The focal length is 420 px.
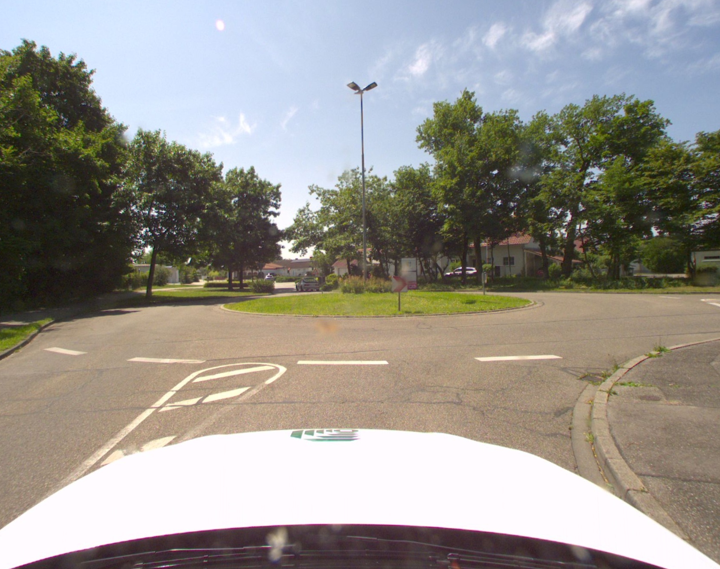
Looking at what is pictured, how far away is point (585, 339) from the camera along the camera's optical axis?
9128 millimetres

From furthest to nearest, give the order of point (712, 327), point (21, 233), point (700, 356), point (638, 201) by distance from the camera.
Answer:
point (638, 201)
point (21, 233)
point (712, 327)
point (700, 356)

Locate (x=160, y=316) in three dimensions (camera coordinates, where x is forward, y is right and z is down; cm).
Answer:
(1457, -734, 117)

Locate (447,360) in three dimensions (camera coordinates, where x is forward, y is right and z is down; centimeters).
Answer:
(704, 138, 122)

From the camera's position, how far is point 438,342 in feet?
28.4

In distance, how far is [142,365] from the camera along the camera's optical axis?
6.91 m

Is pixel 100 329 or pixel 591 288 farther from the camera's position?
pixel 591 288

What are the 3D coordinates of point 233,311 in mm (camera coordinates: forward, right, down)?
(15315, -4857, 1014)

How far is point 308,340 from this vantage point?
29.4ft

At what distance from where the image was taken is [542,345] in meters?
8.46

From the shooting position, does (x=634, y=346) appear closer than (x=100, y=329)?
Yes

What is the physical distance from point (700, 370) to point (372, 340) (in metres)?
5.21

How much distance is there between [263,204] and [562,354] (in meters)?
37.4

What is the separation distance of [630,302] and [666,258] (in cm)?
5753

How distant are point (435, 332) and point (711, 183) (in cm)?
2453

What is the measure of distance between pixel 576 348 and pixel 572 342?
691mm

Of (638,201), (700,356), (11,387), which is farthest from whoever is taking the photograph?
(638,201)

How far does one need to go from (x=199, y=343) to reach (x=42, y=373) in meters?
3.02

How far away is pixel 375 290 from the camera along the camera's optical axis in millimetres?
18873

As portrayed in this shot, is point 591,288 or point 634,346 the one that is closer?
point 634,346

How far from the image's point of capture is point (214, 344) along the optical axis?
28.5 feet

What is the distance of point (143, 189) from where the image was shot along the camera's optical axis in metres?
23.1

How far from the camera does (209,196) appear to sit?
80.2 feet
